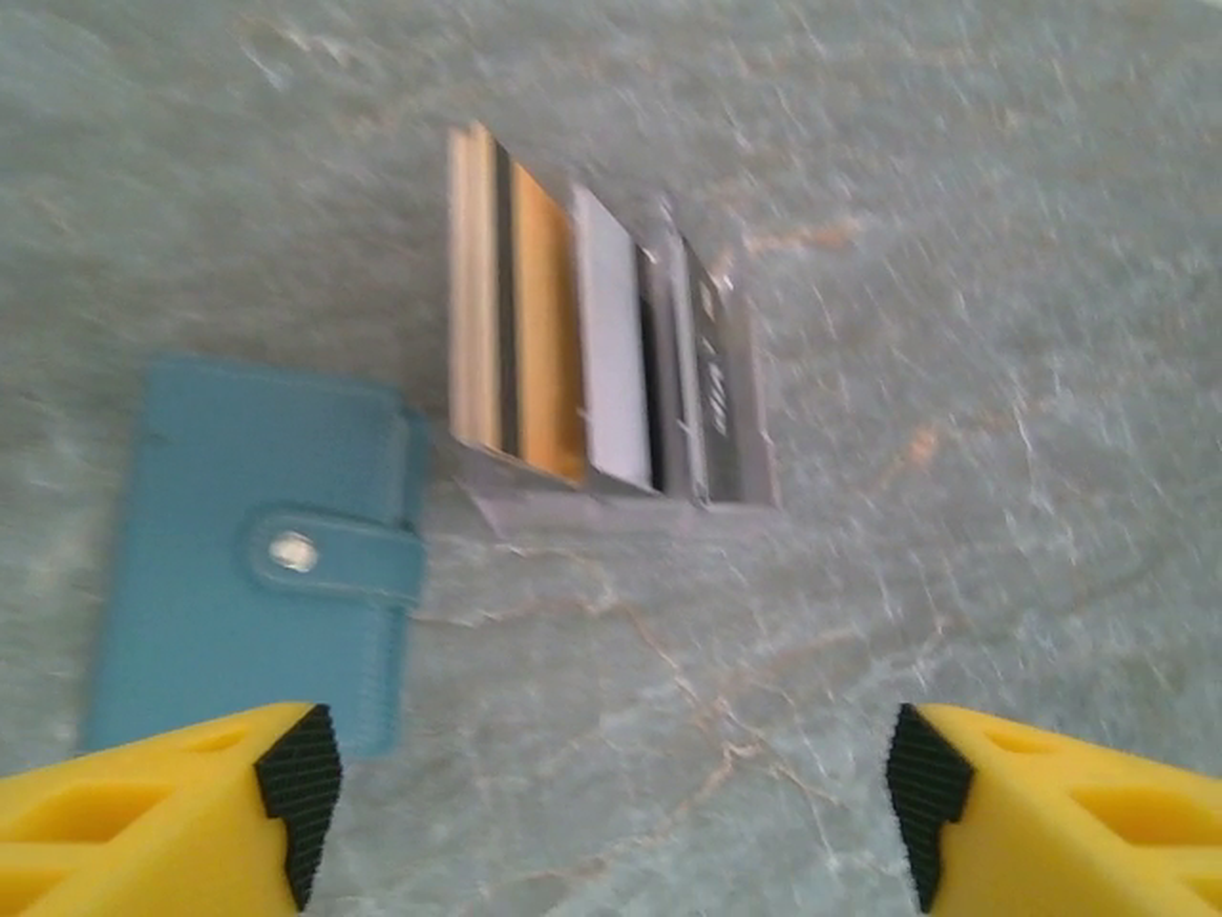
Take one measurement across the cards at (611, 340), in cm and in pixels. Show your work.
True size ≈ 8.2 cm
Endpoints: (602, 205), (621, 477)
Size in pixels = √((621 − 602)² + (477 − 205)²) = 273 px
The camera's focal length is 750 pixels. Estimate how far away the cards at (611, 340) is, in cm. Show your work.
Distance from the camera = focal length × true size / size in pixels = 750 × 8.2 / 273 = 22.5 cm
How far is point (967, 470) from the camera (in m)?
0.32
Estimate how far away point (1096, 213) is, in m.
0.40
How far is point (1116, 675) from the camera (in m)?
0.32
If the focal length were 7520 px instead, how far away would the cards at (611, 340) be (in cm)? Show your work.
Distance from the camera = focal length × true size / size in pixels = 7520 × 8.2 / 273 = 225.9 cm
